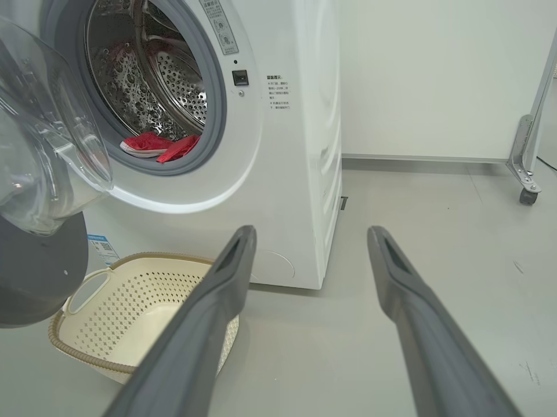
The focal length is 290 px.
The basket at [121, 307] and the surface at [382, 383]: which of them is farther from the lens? The basket at [121, 307]
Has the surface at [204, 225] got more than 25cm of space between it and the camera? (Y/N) Y
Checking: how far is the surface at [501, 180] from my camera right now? 84.9cm
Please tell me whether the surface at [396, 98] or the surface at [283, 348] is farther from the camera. The surface at [396, 98]
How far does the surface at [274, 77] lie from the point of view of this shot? 36.4cm
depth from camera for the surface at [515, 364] 41.4cm
